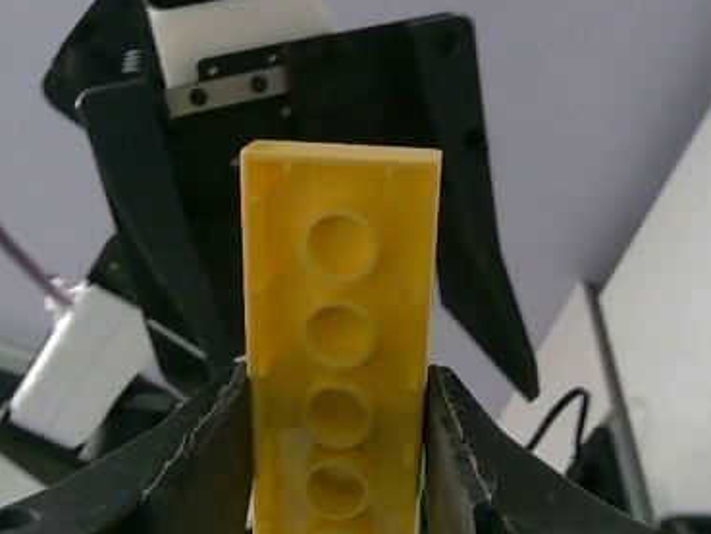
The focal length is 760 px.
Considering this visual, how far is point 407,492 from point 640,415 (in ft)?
1.610

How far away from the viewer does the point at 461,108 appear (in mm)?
239

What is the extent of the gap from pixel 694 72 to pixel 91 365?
1.775ft

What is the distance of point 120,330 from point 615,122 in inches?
18.84

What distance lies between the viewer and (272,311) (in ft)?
0.421

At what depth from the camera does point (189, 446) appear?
9.8 cm

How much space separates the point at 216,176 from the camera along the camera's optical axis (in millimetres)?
255

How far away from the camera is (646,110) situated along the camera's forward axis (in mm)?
673

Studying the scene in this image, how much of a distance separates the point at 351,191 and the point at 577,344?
64.4cm

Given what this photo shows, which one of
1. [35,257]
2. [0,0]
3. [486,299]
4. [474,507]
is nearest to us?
[474,507]

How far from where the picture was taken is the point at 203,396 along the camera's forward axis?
122mm

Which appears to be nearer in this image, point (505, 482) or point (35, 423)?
point (505, 482)

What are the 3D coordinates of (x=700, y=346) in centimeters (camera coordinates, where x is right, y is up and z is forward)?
(23.8, -5.5, 51.6)

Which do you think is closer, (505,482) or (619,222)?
(505,482)

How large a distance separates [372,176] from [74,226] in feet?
2.460

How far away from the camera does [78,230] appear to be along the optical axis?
0.808 metres

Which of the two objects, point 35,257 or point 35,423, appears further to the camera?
point 35,257

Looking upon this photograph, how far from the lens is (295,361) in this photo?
0.131 meters

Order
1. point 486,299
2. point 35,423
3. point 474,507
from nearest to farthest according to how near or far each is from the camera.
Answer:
point 474,507
point 486,299
point 35,423

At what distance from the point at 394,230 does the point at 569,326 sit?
0.668m

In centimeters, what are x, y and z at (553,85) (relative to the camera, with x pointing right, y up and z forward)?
(17.7, 16.1, 67.4)

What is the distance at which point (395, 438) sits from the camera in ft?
0.437

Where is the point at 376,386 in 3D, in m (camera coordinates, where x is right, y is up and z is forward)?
(0.004, -0.021, 0.131)
